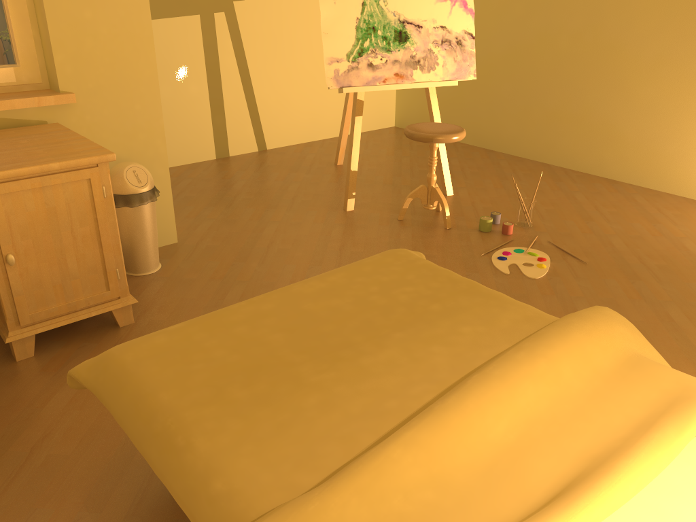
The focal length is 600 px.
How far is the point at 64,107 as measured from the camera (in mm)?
2695

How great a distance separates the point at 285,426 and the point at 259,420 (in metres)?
0.06

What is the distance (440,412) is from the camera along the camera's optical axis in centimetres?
124

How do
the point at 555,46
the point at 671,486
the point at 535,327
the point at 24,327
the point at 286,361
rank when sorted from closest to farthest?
the point at 671,486
the point at 286,361
the point at 535,327
the point at 24,327
the point at 555,46

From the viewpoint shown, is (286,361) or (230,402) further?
(286,361)

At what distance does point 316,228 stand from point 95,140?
1.26 m

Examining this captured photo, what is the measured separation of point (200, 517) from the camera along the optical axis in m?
1.14

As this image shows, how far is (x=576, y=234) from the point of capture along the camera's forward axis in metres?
3.45

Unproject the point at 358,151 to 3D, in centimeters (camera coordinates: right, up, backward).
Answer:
(6, 68, -371)

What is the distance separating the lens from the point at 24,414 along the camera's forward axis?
1.97 m

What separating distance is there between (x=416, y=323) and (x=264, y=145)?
3.71m

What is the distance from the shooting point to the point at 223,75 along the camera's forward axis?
4.66 m

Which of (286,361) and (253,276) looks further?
(253,276)

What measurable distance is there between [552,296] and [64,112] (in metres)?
2.36

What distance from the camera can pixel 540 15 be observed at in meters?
4.52

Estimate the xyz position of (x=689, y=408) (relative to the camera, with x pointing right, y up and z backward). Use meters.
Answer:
(0.74, -0.32, -1.31)

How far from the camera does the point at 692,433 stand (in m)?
1.25

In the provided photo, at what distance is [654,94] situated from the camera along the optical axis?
4052 millimetres

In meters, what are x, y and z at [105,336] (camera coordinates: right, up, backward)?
(-0.97, -0.30, -2.41)

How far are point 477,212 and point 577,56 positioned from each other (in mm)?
1593

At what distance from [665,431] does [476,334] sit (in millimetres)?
527

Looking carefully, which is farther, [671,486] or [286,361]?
[286,361]

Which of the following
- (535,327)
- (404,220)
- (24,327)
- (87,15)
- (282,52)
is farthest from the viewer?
(282,52)
